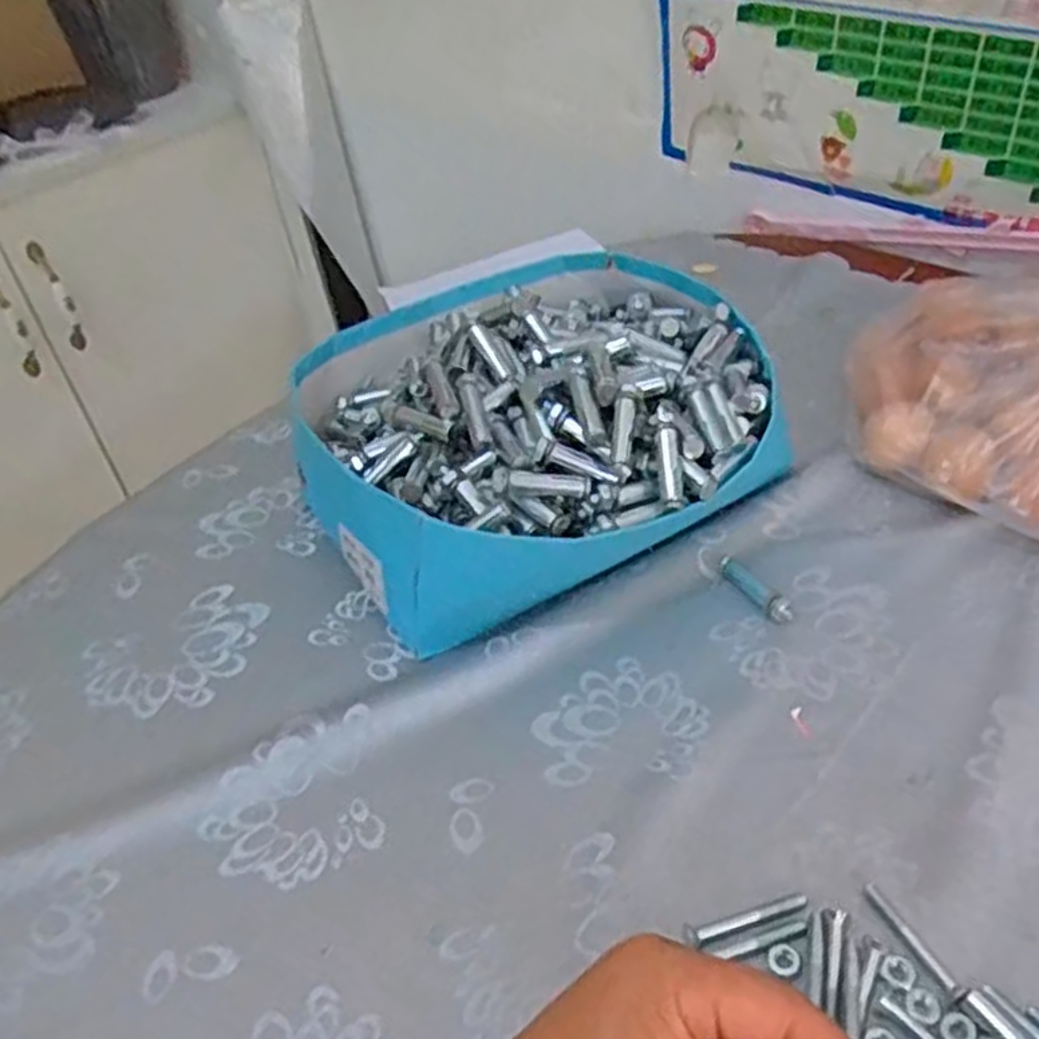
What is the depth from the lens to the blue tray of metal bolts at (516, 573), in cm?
59.6
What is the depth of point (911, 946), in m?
0.380
